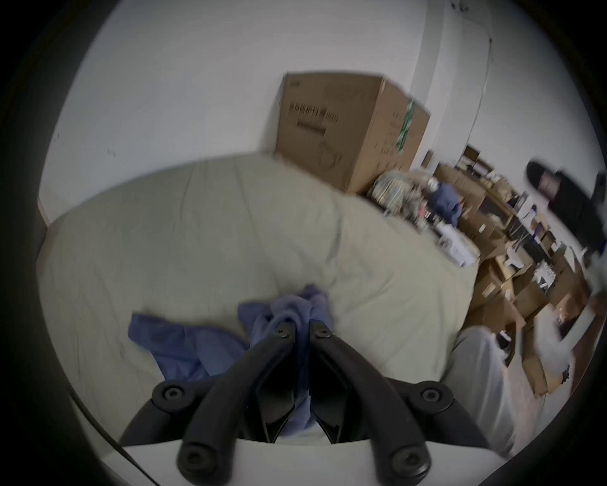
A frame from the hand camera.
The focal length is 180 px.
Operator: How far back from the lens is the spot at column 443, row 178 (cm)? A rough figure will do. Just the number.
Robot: 117
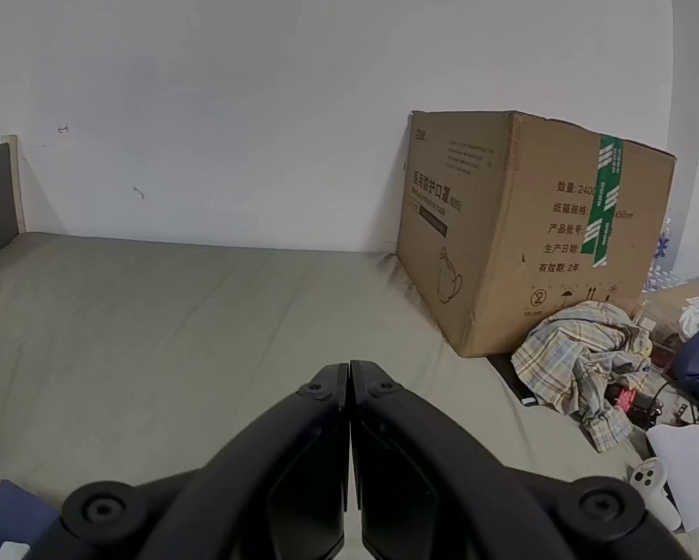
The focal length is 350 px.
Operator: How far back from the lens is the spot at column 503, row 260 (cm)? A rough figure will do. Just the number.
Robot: 62
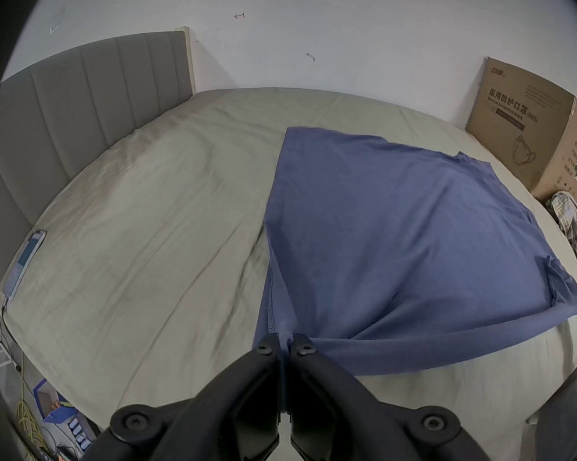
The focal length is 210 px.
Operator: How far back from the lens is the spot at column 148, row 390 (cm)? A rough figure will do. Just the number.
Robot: 11
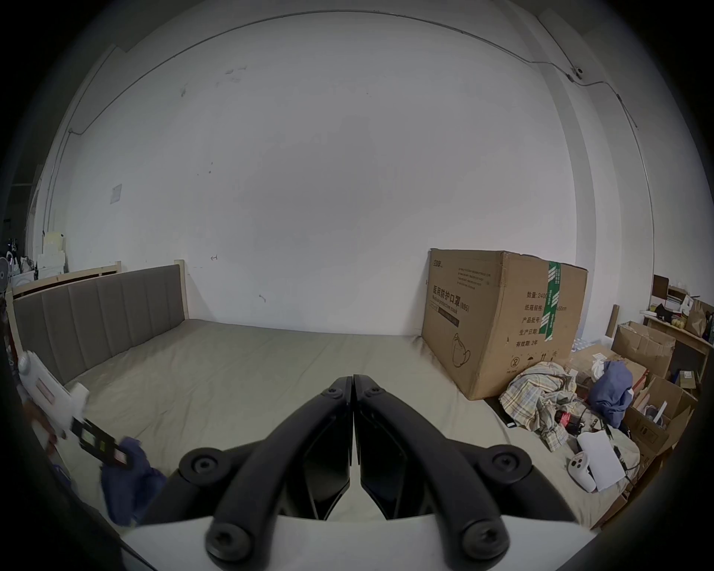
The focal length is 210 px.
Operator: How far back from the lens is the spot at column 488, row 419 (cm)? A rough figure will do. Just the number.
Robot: 48
